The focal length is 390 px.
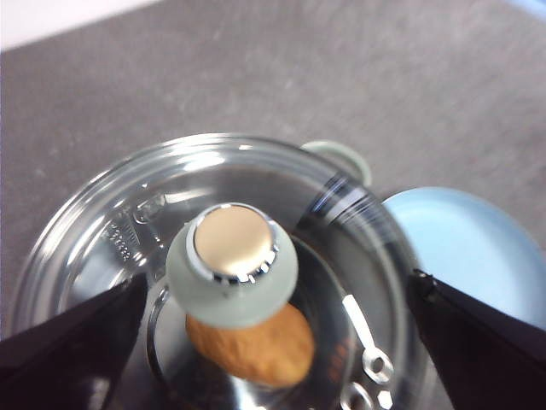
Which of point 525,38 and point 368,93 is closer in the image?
point 368,93

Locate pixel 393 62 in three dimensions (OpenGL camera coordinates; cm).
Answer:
(18.1, 22.5, -61.4)

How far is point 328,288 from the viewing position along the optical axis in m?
0.309

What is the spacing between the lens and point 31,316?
0.219 metres

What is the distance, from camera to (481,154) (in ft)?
1.704

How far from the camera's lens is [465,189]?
19.02 inches

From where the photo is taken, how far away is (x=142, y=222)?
0.289 meters

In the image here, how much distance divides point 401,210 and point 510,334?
1.201 feet

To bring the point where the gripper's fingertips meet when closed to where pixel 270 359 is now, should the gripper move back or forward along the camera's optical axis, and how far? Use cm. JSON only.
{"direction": "forward", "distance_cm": 11.8}

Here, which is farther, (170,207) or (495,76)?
(495,76)

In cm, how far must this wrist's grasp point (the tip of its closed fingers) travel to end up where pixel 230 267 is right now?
6.0

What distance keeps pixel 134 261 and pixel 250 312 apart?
0.434 ft

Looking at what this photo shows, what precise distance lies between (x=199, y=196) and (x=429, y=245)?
264 millimetres

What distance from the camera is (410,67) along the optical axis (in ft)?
2.000

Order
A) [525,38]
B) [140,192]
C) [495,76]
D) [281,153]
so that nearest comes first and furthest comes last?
[140,192] < [281,153] < [495,76] < [525,38]

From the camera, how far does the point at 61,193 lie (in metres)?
0.420

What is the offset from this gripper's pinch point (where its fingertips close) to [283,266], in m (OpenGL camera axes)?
(0.002, -0.007, -0.080)

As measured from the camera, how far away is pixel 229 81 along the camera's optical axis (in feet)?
1.803

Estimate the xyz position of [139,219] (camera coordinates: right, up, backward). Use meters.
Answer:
(-0.103, -0.010, -0.286)

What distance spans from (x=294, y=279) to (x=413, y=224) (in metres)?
0.268

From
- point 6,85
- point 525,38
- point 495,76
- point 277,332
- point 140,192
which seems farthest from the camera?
point 525,38

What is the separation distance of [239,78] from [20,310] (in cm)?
42.3

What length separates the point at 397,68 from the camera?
606 mm

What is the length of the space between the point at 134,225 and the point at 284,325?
130mm

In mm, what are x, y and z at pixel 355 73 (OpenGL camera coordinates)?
(115, 200, -589)

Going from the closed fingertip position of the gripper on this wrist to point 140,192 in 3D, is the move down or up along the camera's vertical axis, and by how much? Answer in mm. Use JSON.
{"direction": "up", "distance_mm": 36}
